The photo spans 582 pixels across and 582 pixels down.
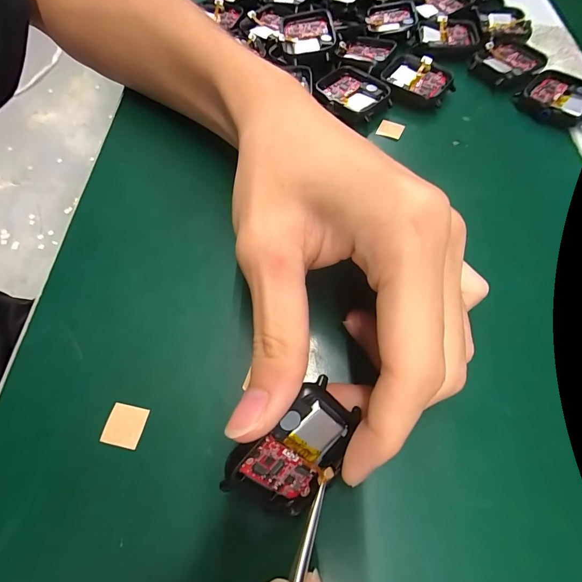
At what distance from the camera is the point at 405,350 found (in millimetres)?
96

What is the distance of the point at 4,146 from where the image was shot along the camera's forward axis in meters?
1.251

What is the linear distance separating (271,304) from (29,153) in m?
1.585

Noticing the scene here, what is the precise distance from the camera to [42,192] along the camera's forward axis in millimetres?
1140

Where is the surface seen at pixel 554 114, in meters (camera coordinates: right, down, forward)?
(0.166, -0.111, 0.207)

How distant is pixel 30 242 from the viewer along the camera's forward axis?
1.051 metres

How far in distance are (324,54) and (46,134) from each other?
1.525m

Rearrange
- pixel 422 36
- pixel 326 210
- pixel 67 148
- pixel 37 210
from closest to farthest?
1. pixel 326 210
2. pixel 422 36
3. pixel 37 210
4. pixel 67 148

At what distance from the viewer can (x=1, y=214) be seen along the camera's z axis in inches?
43.21

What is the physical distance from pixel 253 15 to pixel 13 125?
5.208ft

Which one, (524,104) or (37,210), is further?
(37,210)

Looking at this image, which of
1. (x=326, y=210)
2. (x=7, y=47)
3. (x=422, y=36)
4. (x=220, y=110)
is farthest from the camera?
(x=422, y=36)

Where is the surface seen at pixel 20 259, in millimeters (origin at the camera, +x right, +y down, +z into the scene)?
(-880, -100, 1050)

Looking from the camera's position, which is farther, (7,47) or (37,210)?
(37,210)

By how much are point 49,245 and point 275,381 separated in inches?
49.12

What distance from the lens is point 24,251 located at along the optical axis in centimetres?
104.8

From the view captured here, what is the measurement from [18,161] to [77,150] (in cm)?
21.3

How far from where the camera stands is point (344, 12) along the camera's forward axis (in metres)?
0.249

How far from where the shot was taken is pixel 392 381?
0.097 meters

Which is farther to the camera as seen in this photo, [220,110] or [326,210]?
[220,110]

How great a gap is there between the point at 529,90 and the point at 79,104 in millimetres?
1641

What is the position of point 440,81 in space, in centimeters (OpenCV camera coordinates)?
(10.2, -14.1, 22.2)

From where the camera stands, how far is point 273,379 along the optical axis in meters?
0.102
